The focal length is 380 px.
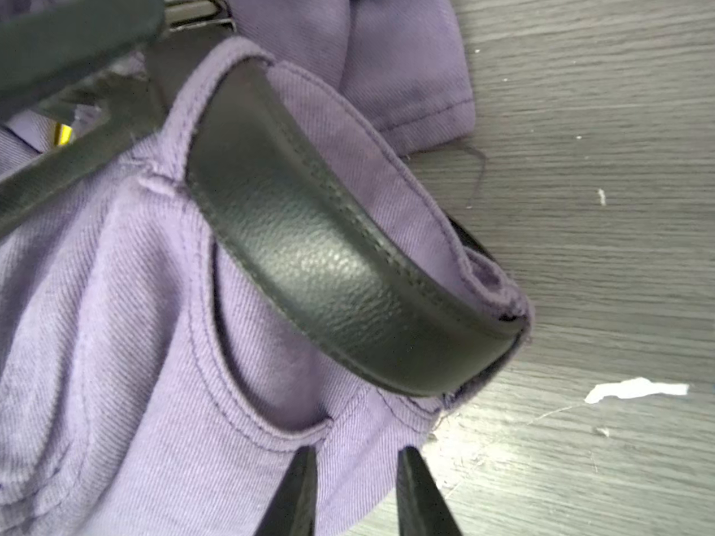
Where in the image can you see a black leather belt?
[323, 257]

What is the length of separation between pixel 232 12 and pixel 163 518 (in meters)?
0.167

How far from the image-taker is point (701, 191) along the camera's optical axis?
0.436 feet

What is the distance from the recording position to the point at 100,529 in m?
0.117

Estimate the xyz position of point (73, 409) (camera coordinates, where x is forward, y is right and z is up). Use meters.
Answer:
(0.100, -0.072, -0.033)

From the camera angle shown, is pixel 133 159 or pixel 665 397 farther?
pixel 665 397

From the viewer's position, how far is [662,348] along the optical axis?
14.0cm

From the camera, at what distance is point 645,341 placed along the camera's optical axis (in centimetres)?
14.2

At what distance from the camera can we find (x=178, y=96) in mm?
80

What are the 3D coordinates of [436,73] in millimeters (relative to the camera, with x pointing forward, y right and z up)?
(150, 32, 74)

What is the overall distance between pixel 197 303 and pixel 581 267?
0.139m

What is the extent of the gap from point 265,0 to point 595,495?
0.738 feet

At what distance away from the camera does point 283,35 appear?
0.151 meters

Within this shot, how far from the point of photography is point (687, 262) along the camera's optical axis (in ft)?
0.445

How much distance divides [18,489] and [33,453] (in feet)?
0.040

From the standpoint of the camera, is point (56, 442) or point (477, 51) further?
point (477, 51)

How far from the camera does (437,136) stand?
160 millimetres
